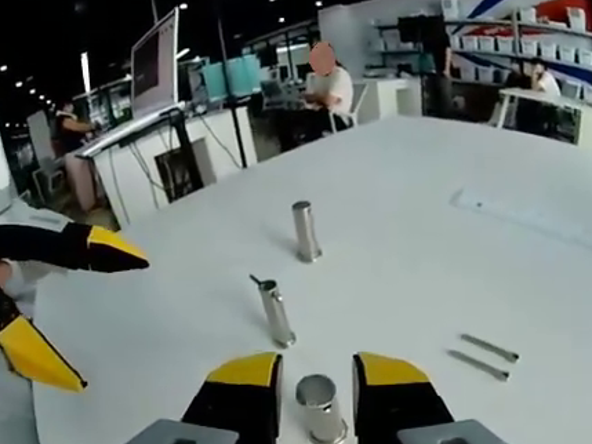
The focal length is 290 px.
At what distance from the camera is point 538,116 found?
248.1 centimetres

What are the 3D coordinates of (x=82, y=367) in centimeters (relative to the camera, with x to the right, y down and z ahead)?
(-21.7, 14.5, 20.9)

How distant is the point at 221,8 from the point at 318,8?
15.690 ft

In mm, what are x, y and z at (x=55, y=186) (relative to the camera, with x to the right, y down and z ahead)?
(-3628, -542, 3294)

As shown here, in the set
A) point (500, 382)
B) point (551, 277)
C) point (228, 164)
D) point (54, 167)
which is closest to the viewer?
point (500, 382)

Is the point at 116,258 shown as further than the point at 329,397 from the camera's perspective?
Yes

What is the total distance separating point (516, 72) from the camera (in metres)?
3.097

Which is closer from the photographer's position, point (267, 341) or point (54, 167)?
point (267, 341)

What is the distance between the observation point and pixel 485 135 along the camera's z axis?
67.3cm

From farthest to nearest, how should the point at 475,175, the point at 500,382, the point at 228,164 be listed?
the point at 228,164 > the point at 475,175 > the point at 500,382

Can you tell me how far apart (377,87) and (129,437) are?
11.813 ft

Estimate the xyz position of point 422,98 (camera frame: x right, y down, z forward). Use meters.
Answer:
(1.708, -1.680, 3.452)

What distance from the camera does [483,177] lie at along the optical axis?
438 mm

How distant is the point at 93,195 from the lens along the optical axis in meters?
2.897

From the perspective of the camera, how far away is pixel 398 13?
4.251 meters

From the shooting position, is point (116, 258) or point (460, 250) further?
point (460, 250)

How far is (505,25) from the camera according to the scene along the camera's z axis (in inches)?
120.02

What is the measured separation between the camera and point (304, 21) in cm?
518.3

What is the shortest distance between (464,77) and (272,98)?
3415 millimetres

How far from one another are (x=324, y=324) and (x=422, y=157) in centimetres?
45.3

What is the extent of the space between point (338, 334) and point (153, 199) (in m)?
1.921

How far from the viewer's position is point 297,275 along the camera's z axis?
300mm

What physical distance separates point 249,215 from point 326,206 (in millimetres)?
116
